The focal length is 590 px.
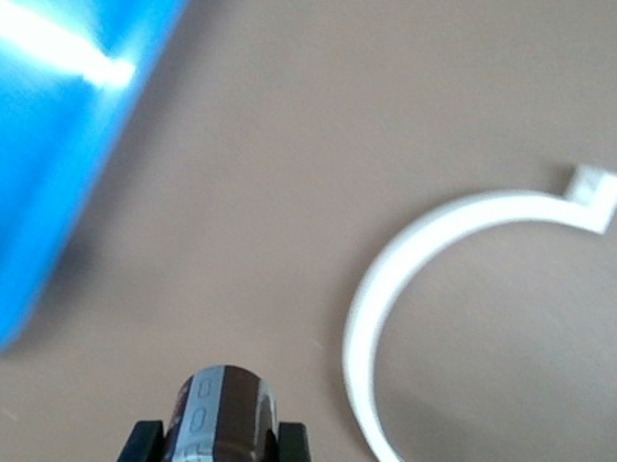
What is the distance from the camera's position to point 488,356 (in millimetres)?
304

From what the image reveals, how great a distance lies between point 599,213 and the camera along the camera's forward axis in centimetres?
27.8

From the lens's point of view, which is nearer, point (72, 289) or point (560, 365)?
point (72, 289)

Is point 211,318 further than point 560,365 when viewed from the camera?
No

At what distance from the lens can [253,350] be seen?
0.29 meters

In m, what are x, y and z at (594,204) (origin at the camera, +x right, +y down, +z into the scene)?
(0.128, -0.012, 0.278)

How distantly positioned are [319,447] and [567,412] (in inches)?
5.09

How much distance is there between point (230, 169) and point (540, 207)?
144 mm

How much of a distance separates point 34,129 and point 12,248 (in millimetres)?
60

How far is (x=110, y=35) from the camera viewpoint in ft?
0.88

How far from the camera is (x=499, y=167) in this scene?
0.971ft

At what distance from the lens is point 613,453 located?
0.32m

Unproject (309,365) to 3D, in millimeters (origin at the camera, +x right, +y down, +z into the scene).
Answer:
(0, 68, 295)

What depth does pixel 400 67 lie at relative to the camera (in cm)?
28.6

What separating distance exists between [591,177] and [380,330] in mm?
122

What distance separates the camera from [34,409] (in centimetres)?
28.2
